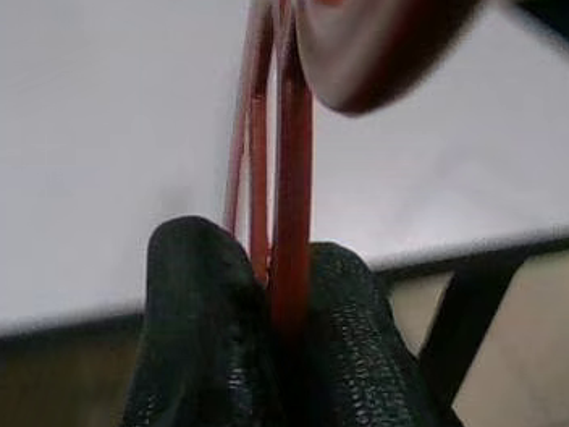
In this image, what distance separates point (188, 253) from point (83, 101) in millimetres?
248

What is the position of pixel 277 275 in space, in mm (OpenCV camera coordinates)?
(-1, 7, 73)

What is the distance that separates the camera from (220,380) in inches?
2.36

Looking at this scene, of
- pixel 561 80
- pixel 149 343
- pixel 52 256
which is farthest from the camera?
pixel 561 80

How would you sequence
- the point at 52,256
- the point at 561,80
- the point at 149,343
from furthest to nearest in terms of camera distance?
the point at 561,80 > the point at 52,256 > the point at 149,343

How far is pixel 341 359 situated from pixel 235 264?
1.7 centimetres

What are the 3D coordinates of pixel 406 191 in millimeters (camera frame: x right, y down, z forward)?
(48, -9, 272)

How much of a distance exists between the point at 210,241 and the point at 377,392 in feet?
0.090

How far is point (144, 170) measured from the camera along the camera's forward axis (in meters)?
0.267

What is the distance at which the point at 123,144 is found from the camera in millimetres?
279

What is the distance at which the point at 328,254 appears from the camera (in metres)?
0.081

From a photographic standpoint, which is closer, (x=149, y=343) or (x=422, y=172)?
(x=149, y=343)

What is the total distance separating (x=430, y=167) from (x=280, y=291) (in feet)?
0.735

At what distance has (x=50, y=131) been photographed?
0.926ft

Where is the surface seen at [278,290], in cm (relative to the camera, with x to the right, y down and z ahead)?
(-0.1, 0.8, 7.2)

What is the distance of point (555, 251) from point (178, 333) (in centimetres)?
23.4

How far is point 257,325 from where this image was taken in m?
0.069

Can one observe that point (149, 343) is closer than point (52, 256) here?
Yes

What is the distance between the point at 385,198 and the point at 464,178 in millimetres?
38

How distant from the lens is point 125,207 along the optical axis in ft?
0.818

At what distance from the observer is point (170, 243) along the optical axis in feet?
0.264

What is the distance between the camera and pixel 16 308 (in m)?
0.209
